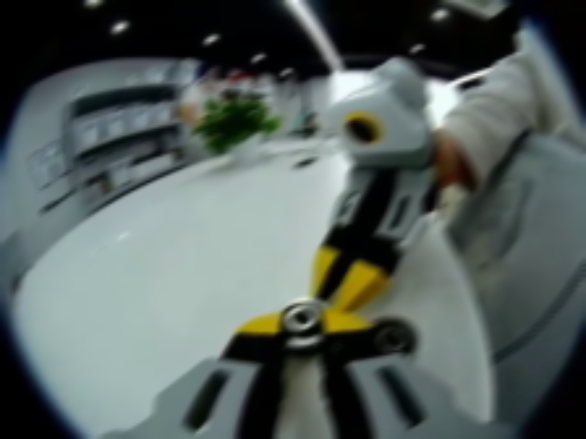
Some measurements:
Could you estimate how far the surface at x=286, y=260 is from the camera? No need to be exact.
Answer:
21 centimeters
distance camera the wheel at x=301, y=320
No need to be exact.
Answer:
13 centimeters
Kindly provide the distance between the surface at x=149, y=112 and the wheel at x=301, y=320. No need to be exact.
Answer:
241 centimeters
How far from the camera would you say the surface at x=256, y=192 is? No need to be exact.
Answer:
43 centimeters
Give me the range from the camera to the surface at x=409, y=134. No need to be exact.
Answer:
11 centimeters
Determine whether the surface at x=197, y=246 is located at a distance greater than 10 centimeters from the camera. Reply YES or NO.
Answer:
YES
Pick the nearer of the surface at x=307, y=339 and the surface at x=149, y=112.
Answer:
The surface at x=307, y=339
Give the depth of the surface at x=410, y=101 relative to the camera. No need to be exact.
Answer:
10 centimeters
